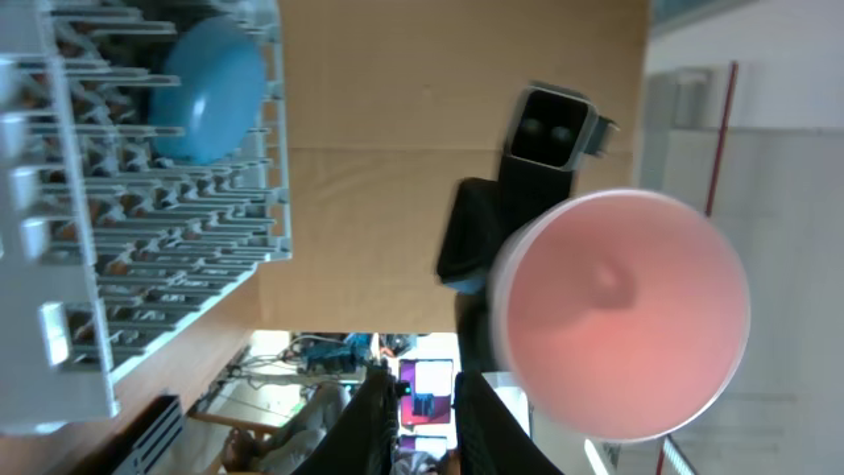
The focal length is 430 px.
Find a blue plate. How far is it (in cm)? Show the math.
Pixel: (215, 60)
Opposite edges: (181, 158), (238, 28)
Size in pixels = √((238 - 181)² + (158 - 28)²) = 142 px
Real size ≈ 17.7 cm
Depth = focal length × real size / size in pixels = 430 × 17.7 / 142 = 53.6 cm
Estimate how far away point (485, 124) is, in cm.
83.3
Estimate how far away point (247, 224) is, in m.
0.77
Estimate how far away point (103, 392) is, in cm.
36.3
